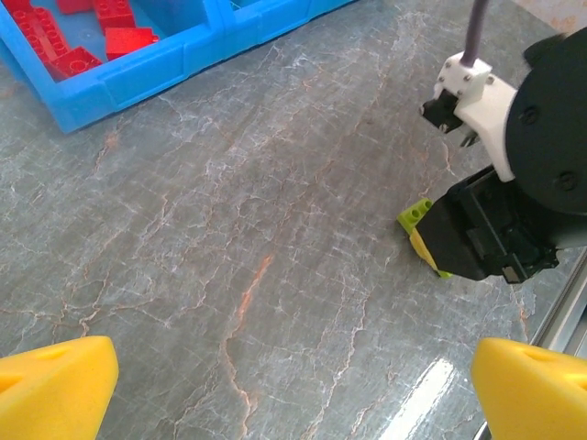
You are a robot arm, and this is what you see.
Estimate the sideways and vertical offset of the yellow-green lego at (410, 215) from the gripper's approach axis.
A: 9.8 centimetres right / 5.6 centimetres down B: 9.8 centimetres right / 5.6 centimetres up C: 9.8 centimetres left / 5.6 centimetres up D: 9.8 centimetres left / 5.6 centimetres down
A
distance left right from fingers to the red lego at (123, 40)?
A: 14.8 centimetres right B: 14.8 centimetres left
B
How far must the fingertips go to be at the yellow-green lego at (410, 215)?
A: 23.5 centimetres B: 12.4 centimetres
A
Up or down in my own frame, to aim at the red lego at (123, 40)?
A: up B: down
A
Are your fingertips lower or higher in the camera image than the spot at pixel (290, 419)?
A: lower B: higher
B
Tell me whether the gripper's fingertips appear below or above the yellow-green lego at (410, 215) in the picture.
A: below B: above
A
